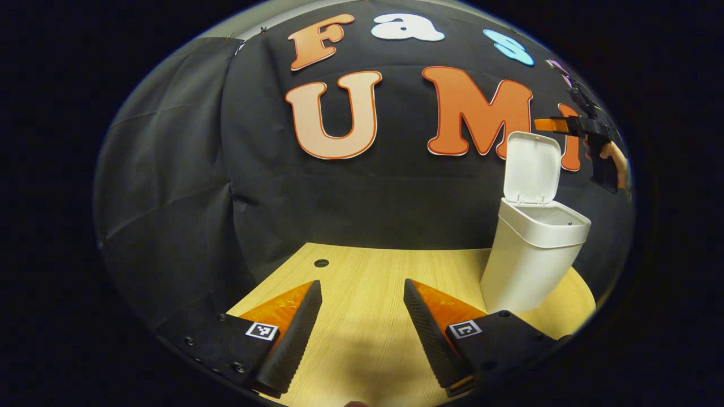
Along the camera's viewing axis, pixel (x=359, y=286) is 482 mm out.
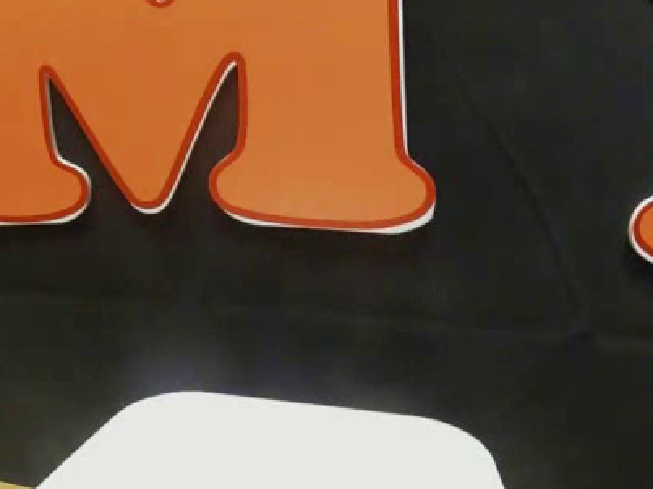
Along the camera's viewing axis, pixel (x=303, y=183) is 341 mm out.
